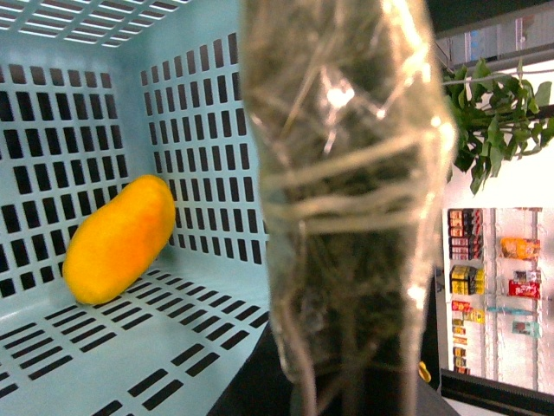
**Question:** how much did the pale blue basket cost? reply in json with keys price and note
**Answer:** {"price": null, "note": "can't tell the price from a photo"}

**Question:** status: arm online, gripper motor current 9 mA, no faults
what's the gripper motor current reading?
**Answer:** the gripper motor current is 9 mA.

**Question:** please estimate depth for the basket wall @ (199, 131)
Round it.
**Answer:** 12 inches

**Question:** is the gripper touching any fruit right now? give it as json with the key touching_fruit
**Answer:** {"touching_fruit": false}

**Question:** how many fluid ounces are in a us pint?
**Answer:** there are 16 us fluid ounces in a us pint.

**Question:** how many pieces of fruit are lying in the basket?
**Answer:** just one

